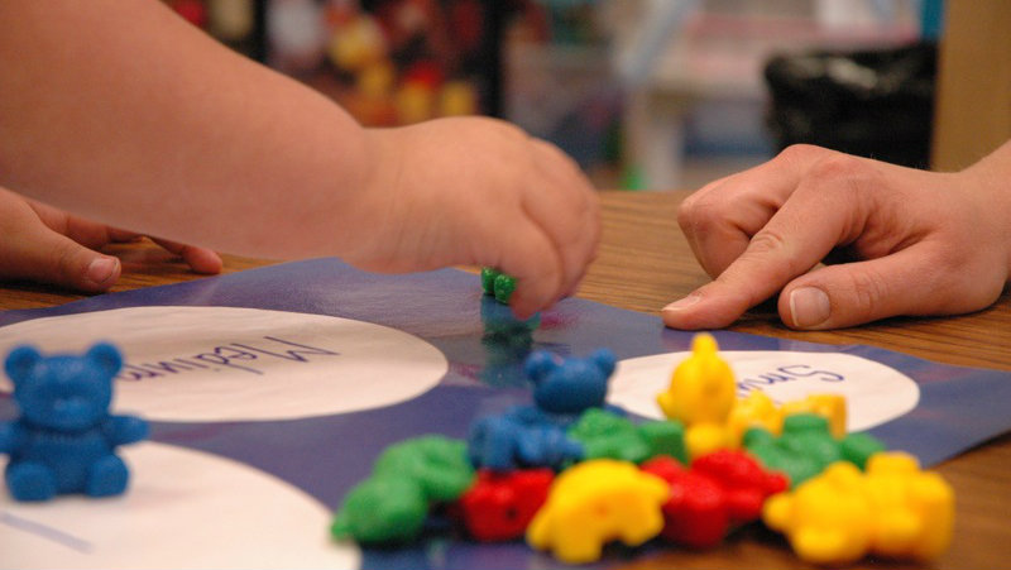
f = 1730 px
What's the depth to the black trash bag (feet)?
Approx. 8.3 ft.
